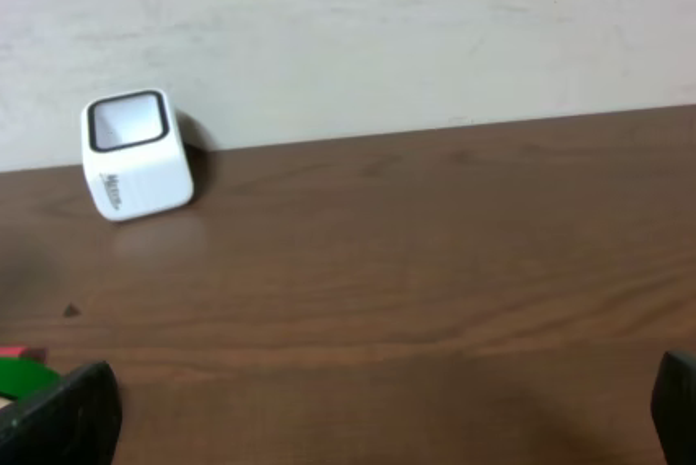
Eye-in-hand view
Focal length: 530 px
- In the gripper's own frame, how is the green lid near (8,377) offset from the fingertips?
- Go 17.6 cm left, 10.4 cm down and 12.1 cm forward.
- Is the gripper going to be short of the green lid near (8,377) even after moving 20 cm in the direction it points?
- No.
